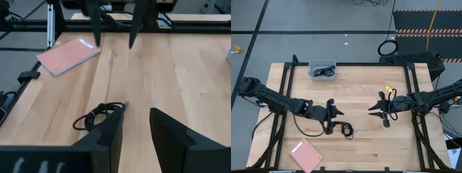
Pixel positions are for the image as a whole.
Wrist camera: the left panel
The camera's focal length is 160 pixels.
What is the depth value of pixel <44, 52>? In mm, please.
I'd estimate 515 mm.
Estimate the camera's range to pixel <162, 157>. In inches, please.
It's 3.2 in away.
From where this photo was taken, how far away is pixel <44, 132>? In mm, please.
Somewhere near 331 mm.
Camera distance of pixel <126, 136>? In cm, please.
About 31.6 cm from the camera.
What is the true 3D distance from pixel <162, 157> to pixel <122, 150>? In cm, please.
I'd say 23.4 cm.
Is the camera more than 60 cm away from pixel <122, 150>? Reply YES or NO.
NO
